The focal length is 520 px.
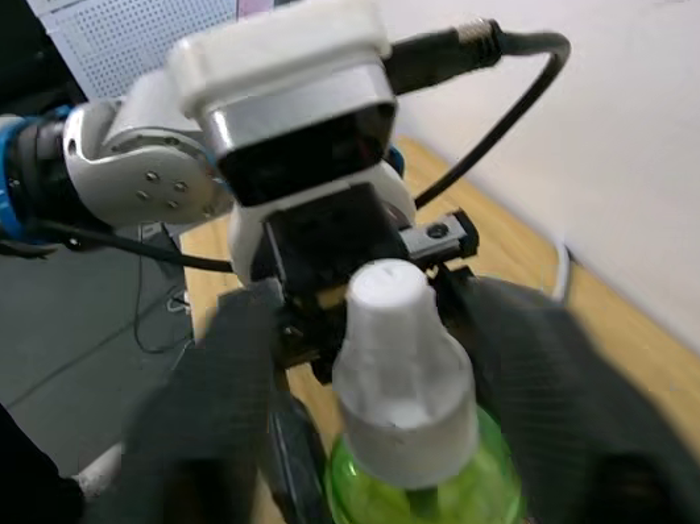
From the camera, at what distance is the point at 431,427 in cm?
10.0

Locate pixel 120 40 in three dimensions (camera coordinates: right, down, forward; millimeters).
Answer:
(-571, -551, 1230)

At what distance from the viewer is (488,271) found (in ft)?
1.481

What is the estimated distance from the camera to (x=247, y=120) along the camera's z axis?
0.106m

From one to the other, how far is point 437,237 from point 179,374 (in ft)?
0.336

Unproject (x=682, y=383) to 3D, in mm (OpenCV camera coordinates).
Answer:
(217, 80, 341)

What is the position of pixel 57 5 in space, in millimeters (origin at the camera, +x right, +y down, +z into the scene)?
(-687, -602, 1148)

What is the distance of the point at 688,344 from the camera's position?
36.0cm

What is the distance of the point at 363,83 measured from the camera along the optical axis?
11.0 cm

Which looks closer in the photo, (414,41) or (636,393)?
(636,393)

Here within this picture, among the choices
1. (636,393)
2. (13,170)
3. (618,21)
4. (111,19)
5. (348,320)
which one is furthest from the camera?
(111,19)

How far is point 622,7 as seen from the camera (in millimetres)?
295

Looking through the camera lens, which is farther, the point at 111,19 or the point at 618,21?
the point at 111,19

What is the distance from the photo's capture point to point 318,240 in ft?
0.458

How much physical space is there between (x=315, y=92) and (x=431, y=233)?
69 millimetres

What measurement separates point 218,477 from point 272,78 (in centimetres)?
7.7

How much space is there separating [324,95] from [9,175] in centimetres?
18.5

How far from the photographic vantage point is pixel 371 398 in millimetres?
101

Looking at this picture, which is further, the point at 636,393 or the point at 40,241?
the point at 40,241

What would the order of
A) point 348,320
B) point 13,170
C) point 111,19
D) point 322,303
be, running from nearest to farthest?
point 348,320 → point 322,303 → point 13,170 → point 111,19

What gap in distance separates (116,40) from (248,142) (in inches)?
53.52

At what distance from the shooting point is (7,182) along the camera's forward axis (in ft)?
0.721
